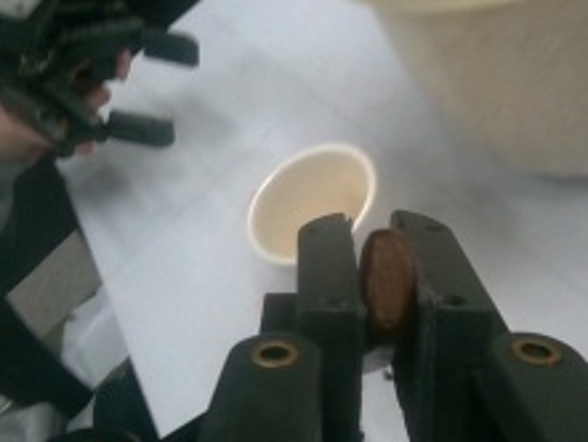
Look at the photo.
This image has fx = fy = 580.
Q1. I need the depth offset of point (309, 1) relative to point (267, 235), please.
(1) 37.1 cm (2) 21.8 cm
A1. (2) 21.8 cm

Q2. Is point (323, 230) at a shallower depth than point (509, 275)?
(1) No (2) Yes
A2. (2) Yes

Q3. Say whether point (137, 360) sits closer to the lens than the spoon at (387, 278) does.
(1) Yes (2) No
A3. (2) No

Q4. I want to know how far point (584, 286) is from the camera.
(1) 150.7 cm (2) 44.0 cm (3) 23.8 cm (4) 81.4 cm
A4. (3) 23.8 cm

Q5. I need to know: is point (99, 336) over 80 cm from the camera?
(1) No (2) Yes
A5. (2) Yes

